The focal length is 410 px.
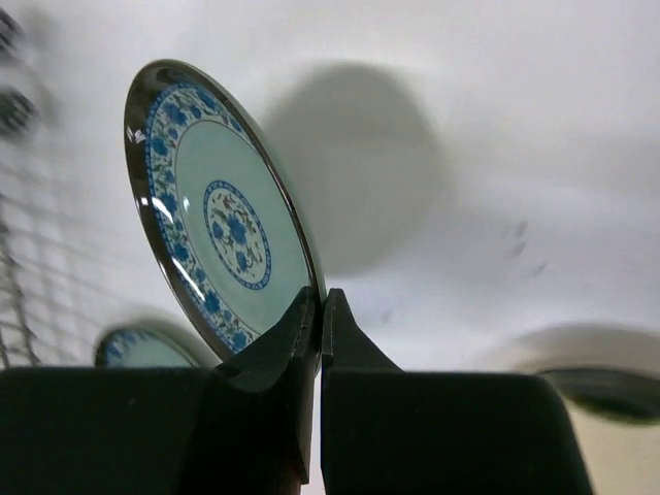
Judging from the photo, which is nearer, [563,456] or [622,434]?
[563,456]

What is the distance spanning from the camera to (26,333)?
1.426ft

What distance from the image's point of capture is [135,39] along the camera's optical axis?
252 mm

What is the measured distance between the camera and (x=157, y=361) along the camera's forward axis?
0.343 m

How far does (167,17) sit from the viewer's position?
23.7 cm

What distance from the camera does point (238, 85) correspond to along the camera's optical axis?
23.1 centimetres

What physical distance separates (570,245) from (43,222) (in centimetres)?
40.8

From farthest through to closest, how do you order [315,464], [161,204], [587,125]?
[161,204] → [587,125] → [315,464]

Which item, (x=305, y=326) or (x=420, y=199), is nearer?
(x=305, y=326)

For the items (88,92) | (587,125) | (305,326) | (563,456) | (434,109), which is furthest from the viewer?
(88,92)

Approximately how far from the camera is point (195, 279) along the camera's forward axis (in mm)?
226

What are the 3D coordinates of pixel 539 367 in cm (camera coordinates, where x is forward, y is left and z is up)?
(20.8, -10.4, -6.4)

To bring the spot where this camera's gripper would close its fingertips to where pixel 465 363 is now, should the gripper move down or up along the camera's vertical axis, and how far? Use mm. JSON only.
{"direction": "down", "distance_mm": 48}

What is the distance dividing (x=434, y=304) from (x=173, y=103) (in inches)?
6.40

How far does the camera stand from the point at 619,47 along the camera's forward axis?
0.156 metres

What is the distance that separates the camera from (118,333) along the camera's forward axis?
34.9 centimetres

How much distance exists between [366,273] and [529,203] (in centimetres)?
9.4

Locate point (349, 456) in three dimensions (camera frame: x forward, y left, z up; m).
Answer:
(0.029, -0.001, -0.015)

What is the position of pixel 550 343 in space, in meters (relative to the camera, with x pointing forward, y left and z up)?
(0.203, -0.106, -0.050)

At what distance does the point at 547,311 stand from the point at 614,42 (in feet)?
0.393

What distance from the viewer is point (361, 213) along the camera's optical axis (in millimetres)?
224

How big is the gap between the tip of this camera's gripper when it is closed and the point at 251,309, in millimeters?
67

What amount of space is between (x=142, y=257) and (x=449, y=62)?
10.19 inches

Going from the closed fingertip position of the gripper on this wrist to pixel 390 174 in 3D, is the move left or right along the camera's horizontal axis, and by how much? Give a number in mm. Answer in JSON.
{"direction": "right", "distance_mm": 32}

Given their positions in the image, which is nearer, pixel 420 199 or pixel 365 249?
pixel 420 199

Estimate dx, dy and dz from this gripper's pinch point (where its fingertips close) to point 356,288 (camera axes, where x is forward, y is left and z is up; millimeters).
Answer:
(92, -16, -7)

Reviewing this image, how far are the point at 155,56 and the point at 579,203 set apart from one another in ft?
0.828
